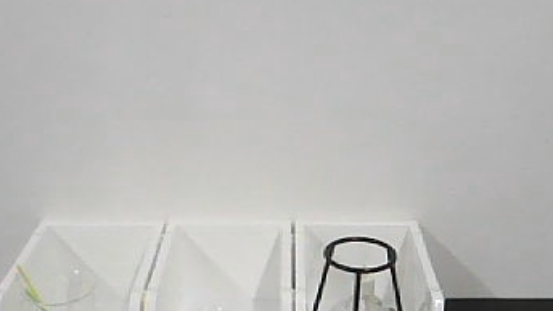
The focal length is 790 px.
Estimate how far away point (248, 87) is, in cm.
92.2
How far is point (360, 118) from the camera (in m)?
0.936
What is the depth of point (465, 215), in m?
0.983
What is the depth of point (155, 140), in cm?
94.6
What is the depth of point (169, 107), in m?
0.928
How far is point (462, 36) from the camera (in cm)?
89.9
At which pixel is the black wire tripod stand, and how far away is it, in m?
(389, 261), 0.987 m
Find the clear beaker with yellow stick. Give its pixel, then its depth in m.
(63, 286), 0.993 m
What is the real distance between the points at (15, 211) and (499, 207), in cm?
60.1
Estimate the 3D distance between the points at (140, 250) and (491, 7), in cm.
50.4
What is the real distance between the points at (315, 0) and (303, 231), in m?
0.276
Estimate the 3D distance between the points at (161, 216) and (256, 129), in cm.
16.3
